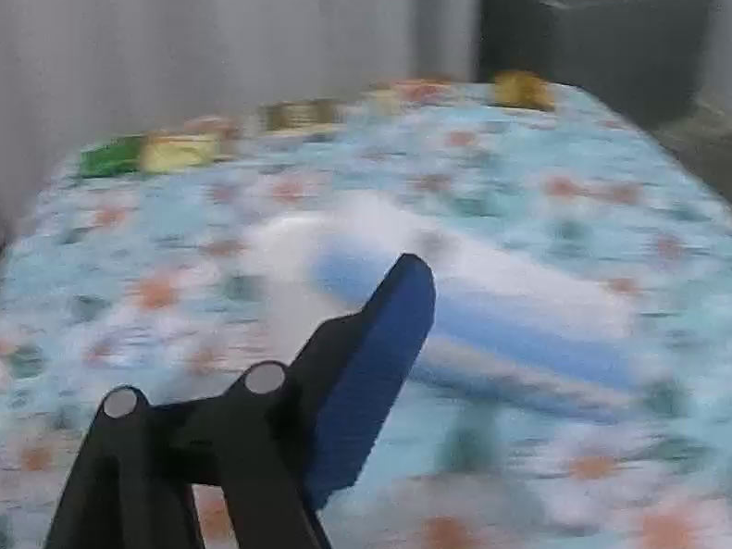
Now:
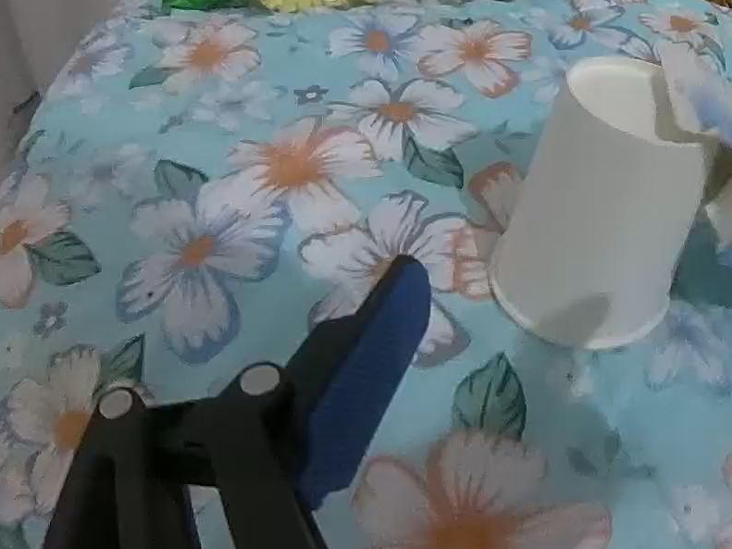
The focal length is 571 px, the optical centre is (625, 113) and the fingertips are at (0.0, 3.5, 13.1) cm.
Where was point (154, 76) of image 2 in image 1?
[74, 235]
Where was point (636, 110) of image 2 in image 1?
[297, 257]
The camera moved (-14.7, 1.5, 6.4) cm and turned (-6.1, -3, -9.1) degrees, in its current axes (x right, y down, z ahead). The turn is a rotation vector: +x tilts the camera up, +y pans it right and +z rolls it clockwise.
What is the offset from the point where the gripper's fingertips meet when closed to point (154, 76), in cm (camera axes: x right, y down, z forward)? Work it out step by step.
In image 1: (74, 235)
Lens distortion: too large to triangulate
Depth ~ 22.1 cm
Right of the camera ~ -24.5 cm
Down from the camera ~ -1.9 cm
From the fingertips = (right, down, depth) - fingertips = (-24.5, -1.9, 22.1) - (0.0, 3.5, 13.1) = (-24.5, -5.4, 9.0) cm
Between the fingers? no
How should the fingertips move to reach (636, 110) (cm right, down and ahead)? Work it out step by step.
In image 1: (297, 257)
Lens distortion: too large to triangulate
Depth ~ 16.8 cm
Right of the camera = (x - centre x) * depth / focal length = (636 - 625) * 16.8 / 571 = 0.3 cm
Down from the camera = (y - centre y) * depth / focal length = (110 - 113) * 16.8 / 571 = -0.1 cm
From the fingertips = (right, down, depth) - fingertips = (0.3, -0.1, 16.8) - (0.0, 3.5, 13.1) = (0.3, -3.6, 3.7) cm
Between the fingers? no
